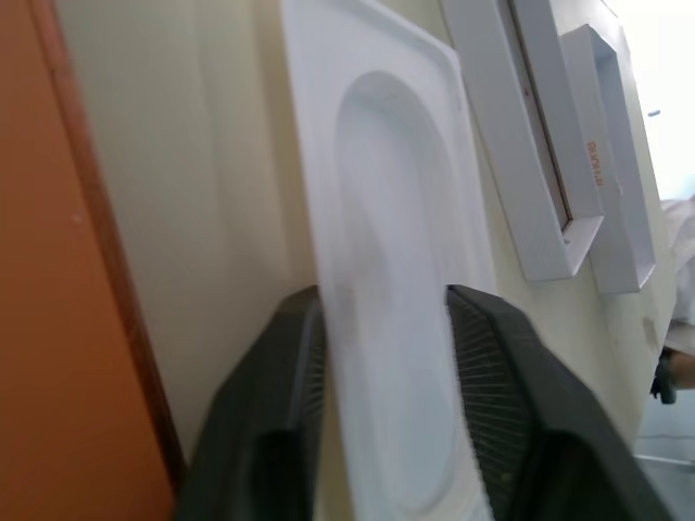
(1) Which object, the spot at pixel (504, 149) or the spot at pixel (52, 168), has more distance to the camera?
A. the spot at pixel (52, 168) B. the spot at pixel (504, 149)
Solution: B
(2) How far is it from the spot at pixel (302, 28) over to the spot at pixel (501, 188)?
A. 5.1 inches B. 10.5 inches
Solution: A
(3) What is the Euclidean distance between the spot at pixel (490, 486) and the spot at pixel (504, 149)?
A. 6.2 inches B. 9.9 inches C. 24.9 inches D. 15.7 inches
Solution: A
(4) camera to the spot at pixel (206, 236) distance pls
A. 3.5 inches B. 6.6 inches
Solution: A
